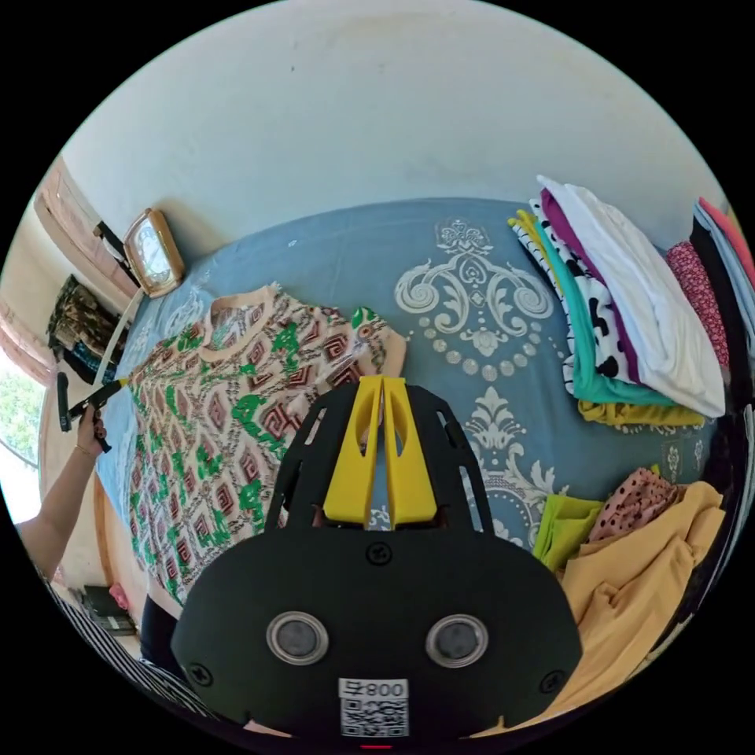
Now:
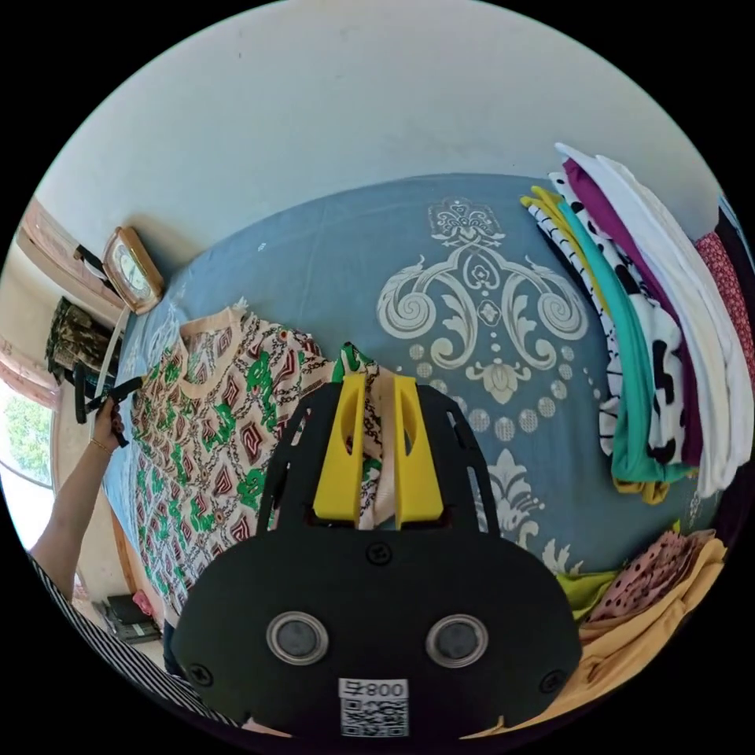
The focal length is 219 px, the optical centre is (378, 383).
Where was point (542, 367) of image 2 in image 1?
[516, 334]
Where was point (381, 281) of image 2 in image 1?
[397, 275]
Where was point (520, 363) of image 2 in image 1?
[499, 331]
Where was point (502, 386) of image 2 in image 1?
[487, 345]
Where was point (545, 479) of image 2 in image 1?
[523, 410]
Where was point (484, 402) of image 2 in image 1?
[474, 354]
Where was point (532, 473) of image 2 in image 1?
[513, 405]
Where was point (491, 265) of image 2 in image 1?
[480, 267]
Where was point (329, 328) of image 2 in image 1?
[355, 304]
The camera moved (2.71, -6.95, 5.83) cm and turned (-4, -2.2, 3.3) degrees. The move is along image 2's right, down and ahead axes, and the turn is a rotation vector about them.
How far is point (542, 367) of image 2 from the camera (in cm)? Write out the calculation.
Same point in image 1: (516, 334)
Lens distortion: too large to triangulate
Depth by eye ≈ 15.9 cm
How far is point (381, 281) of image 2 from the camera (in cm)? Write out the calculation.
Same point in image 1: (397, 275)
Lens distortion: too large to triangulate
Depth by eye ≈ 23.0 cm
